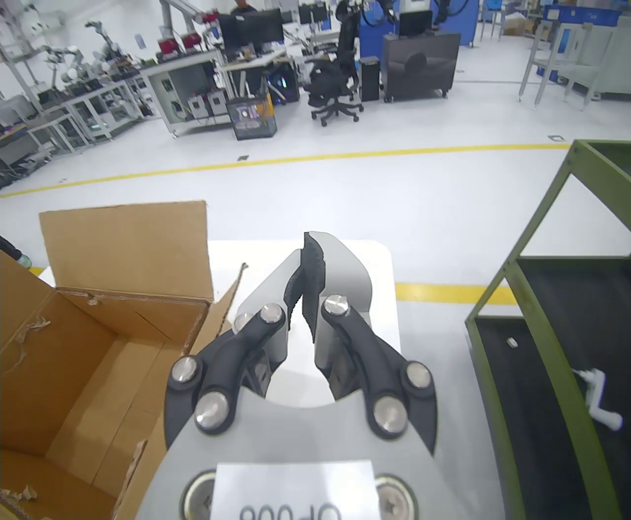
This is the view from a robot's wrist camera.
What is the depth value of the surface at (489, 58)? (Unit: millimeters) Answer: Somewhere near 3730mm.
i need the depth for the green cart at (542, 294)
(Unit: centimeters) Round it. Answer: Maybe 54cm.
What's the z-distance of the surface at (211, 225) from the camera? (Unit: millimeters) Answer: The camera is 1705mm from the surface at (211, 225).
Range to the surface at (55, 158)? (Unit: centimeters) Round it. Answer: Maybe 376cm.
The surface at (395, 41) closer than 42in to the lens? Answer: no
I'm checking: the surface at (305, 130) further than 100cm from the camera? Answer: yes
